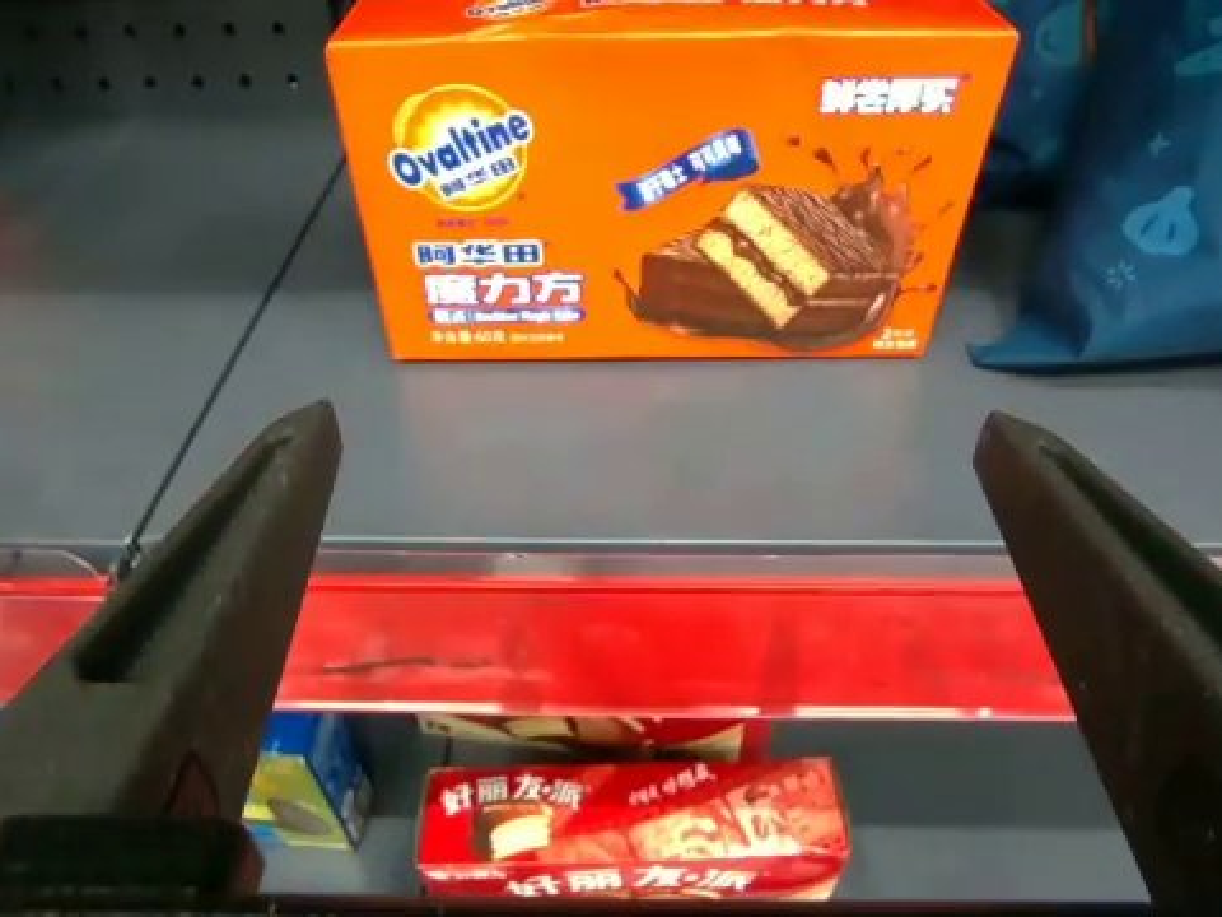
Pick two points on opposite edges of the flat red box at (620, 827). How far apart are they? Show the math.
Physical span ≈ 24.7 cm
Opposite edges: (418, 827), (849, 827)
Span in the image = 849 − 418 = 431 px
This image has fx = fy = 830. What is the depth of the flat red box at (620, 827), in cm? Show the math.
Distance = focal length × physical span / span in the image = 830 × 24.7 / 431 = 47.6 cm
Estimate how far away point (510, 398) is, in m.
0.267
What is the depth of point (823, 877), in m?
0.478
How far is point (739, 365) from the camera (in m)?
0.279
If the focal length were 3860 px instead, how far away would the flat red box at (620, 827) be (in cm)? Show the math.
Distance = focal length × physical span / span in the image = 3860 × 24.7 / 431 = 221.2 cm
